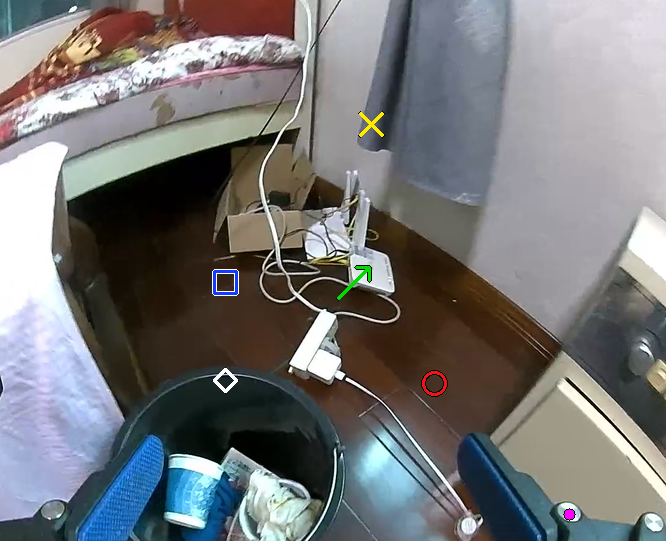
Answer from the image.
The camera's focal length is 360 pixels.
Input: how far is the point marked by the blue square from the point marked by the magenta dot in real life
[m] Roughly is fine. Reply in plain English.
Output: The distance of the point marked by the magenta dot from the point marked by the blue square is about 0.86m.
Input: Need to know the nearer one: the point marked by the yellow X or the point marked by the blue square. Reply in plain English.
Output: Of the point marked by the yellow X and the point marked by the blue square, the lower depth value goes to the point marked by the yellow X.
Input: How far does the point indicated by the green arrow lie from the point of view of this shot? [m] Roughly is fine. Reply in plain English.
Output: In this image, the depth of the point indicated by the green arrow is roughly 0.87m.
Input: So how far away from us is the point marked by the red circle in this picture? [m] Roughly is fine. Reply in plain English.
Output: The depth of the point marked by the red circle is 0.67m.
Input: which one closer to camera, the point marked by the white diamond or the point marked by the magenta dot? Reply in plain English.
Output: Looking at the point marked by the white diamond and the point marked by the magenta dot, what sits nearer the lens is the point marked by the magenta dot.
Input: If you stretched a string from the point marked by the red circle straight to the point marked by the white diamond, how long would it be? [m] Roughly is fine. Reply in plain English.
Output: Measured point to point, the point marked by the red circle and the point marked by the white diamond are 0.45m apart.
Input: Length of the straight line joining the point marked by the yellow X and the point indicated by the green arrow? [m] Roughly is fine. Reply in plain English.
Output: The actual distance between the point marked by the yellow X and the point indicated by the green arrow is close to 0.35m.
